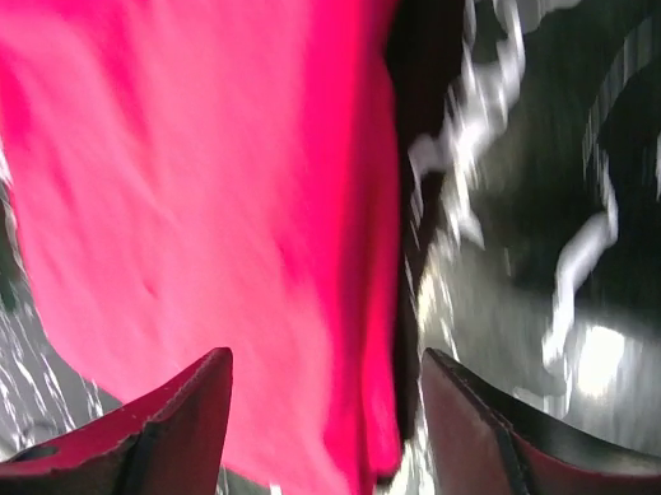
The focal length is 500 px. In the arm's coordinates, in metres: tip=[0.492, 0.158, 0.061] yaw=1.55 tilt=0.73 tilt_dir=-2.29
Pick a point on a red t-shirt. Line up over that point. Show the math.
Red t-shirt: pixel (196, 130)
Where the gripper would land: (389, 306)
Gap right in the image ≈ -0.071 m
Gap up in the image ≈ 0.059 m
Image right, in the arm's axes = (cos(yaw), sin(yaw)) = (cos(1.55), sin(1.55)) = (0.021, 1.000)
Image up, in the arm's axes = (-sin(yaw), cos(yaw)) = (-1.000, 0.021)
Move = gap right × image right + gap up × image up = -0.071 × (0.021, 1.000) + 0.059 × (-1.000, 0.021) = (-0.060, -0.070) m
Target = tip + move = (0.492, 0.158) + (-0.060, -0.070) = (0.432, 0.088) m
Distance to move = √((-0.060)² + (-0.070)²) = 0.092 m
Lined up already (within 0.02 m)? 0.092 ≥ 0.02, so no
